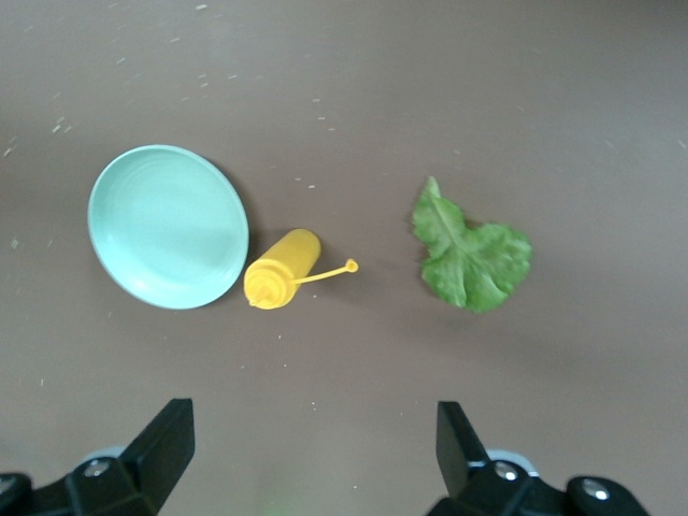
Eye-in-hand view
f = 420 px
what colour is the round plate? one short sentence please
the plate is a light turquoise colour.
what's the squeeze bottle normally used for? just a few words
dispensing sauces like mustard
What's the distance to pixel [417, 166] from the camera position (m)? Round it. Format: JSON
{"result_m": 0.47}
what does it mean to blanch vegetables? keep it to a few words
boil briefly, then cool quickly
In the actual world, pixel [417, 166] is how far from the leaf seen at [473, 259] (m)? Round it. Format: JSON
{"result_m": 0.13}
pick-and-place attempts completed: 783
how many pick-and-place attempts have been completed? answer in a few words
783 attempts
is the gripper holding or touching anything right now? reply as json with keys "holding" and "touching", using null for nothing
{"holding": null, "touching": null}
Along the viewing direction, how far away is the leaf seen at [473, 259] (m)? Round it. Format: JSON
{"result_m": 0.48}
